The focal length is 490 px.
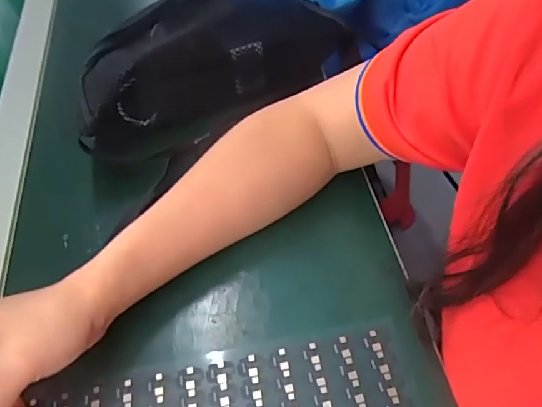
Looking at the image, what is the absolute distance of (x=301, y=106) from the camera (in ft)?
1.258

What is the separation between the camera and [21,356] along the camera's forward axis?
27.9cm

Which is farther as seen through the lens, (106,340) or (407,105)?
(106,340)

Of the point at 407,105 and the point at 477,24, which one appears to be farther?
the point at 407,105

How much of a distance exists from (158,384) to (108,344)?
48mm

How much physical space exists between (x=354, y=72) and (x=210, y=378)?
24.4 cm

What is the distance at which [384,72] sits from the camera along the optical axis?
318 millimetres

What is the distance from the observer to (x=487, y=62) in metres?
0.248

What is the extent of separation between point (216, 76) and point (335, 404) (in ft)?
0.976

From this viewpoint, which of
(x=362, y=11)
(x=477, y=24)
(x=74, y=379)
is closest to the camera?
(x=477, y=24)

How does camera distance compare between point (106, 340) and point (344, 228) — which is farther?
point (344, 228)

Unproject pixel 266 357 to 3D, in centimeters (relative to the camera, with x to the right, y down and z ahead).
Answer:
(-0.3, 10.3, 33.0)

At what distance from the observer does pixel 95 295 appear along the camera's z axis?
0.303 m

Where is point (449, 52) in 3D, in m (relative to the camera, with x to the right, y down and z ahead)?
(0.097, -0.082, 0.273)

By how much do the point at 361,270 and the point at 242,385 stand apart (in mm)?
118

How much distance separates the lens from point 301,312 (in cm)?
34.8

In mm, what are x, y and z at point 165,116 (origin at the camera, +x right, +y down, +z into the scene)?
(-98, -81, 457)

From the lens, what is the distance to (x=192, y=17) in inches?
18.24

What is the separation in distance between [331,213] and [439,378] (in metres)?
0.145

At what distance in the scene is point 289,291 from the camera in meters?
0.360

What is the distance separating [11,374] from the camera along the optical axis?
0.277 metres

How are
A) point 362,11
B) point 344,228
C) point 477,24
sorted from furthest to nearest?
1. point 362,11
2. point 344,228
3. point 477,24

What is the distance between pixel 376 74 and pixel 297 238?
0.137 meters
